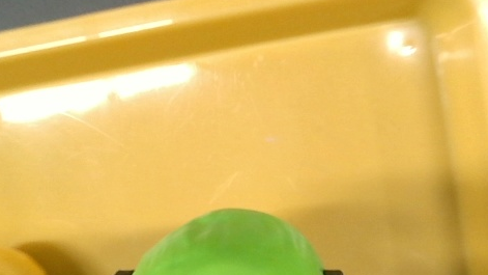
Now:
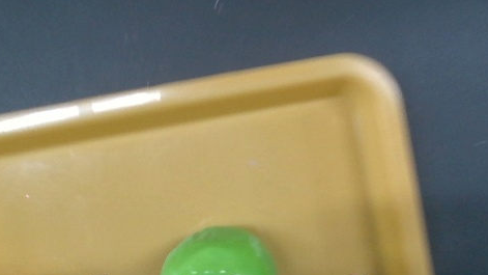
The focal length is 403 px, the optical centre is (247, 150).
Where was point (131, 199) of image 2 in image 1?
[145, 148]
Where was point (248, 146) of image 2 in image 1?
[294, 82]
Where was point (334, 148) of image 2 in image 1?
[406, 85]
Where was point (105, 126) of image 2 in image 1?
[112, 52]
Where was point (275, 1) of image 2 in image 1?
out of view
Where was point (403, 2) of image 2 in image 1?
out of view
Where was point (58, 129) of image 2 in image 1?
[53, 55]
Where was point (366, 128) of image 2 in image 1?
[452, 57]
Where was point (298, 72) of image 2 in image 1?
out of view
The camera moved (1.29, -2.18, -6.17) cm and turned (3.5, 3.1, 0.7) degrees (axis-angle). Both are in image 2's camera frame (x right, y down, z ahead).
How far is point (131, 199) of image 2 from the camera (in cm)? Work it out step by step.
Same point in image 1: (145, 148)
Lens distortion: small
With the camera's turn undone = (145, 148) rotated by (-3.5, -3.1, -0.7) degrees = (121, 174)
Shift in y = 174 - 199 = -25 px
Pixels from centre = 174 - 150 = 24 px
Depth = (focal length * move down - pixels from centre * move ahead) / shift = (403 * (-2.18) - 24 * (-6.17)) / (-25) = (-878.54 - (-148.08)) / (-25) = -730.46 / (-25) = 29.2 cm
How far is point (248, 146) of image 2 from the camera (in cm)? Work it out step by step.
Same point in image 1: (294, 82)
Lens distortion: small
With the camera's turn undone = (294, 82) rotated by (-3.5, -3.1, -0.7) degrees = (271, 107)
Shift in y = 107 - 146 = -39 px
Pixels from centre = 107 - 150 = -43 px
Depth = (focal length * move down - pixels from centre * move ahead) / shift = (403 * (-2.18) - (-43) * (-6.17)) / (-39) = (-878.54 - 265.31) / (-39) = -1143.85 / (-39) = 29.3 cm
